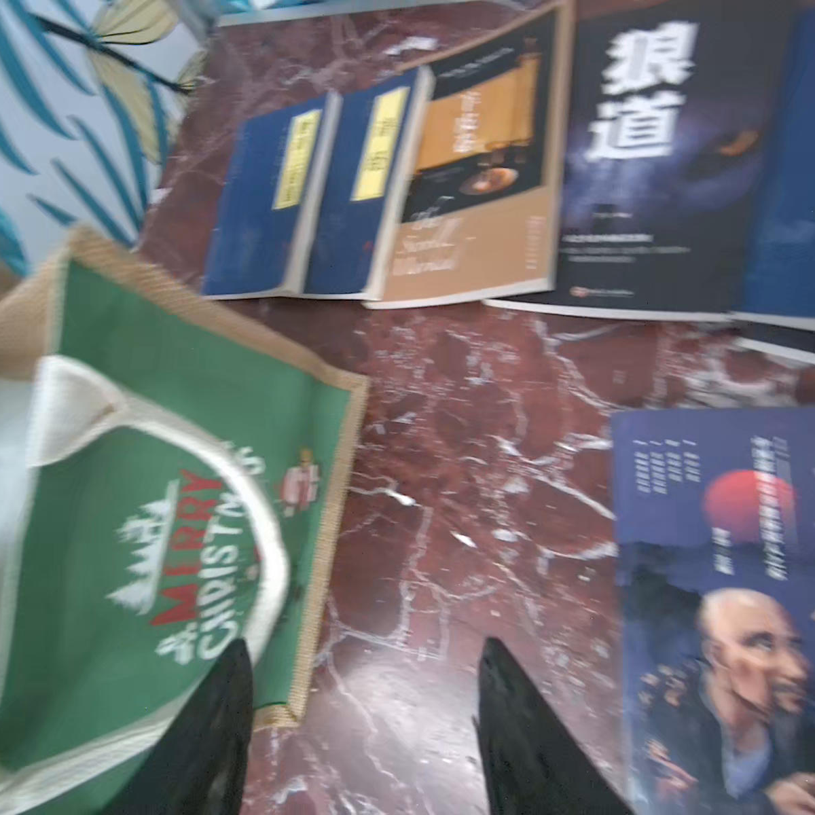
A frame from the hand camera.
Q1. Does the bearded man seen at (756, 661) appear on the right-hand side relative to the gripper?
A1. yes

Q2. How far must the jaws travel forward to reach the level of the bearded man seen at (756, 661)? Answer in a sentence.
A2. The bearded man seen at (756, 661) lies ahead of the gripper tips, along the gripper axis, by 9.4 centimeters.

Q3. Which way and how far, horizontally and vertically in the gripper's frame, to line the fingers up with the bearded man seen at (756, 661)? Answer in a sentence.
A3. To center the bearded man seen at (756, 661) on the tool axis, the gripper moves 20.3 centimeters to the right and 12.9 centimeters down.

